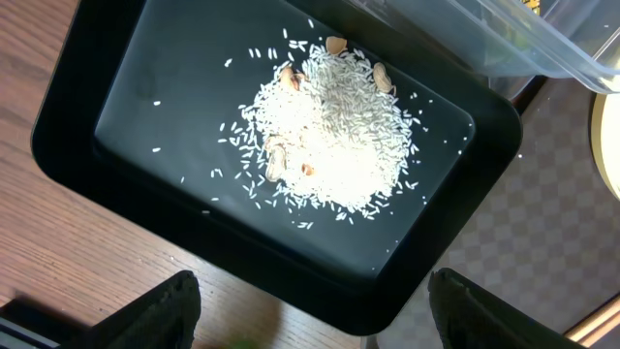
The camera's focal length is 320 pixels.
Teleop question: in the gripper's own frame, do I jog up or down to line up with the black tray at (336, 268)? It's down in the gripper's frame.
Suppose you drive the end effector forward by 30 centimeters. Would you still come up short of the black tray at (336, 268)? No
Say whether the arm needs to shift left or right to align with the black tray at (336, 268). That's right.
